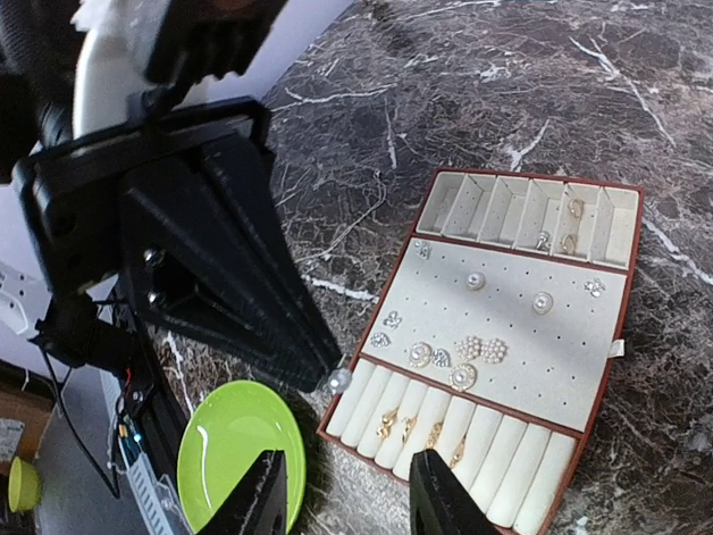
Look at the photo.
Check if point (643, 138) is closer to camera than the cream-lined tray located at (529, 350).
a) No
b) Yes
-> a
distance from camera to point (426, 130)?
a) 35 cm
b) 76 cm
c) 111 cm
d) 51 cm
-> a
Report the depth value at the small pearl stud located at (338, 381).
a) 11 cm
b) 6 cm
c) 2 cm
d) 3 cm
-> a
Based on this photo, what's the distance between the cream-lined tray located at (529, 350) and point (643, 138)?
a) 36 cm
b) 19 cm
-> b
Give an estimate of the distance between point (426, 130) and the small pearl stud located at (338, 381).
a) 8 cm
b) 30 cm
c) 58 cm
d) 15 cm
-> b
